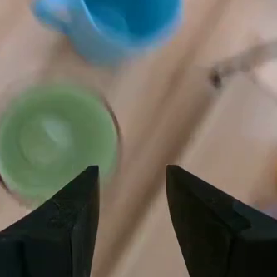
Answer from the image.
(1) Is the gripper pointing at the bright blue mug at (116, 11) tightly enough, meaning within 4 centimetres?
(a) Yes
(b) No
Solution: (b)
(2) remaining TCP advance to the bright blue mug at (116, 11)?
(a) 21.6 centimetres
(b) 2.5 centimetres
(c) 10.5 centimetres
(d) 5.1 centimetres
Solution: (a)
